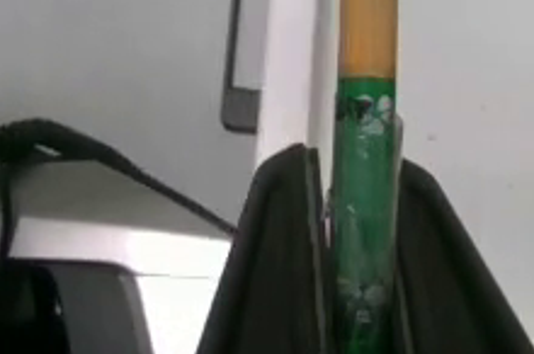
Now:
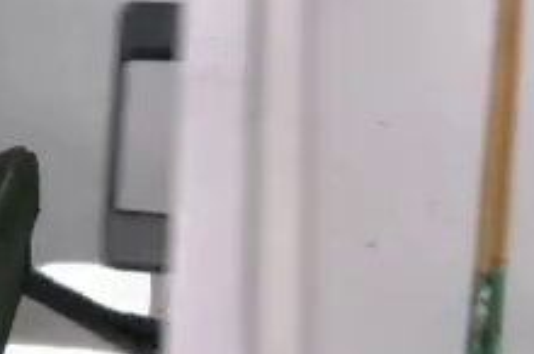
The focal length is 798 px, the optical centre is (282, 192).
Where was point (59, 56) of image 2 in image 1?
[192, 15]
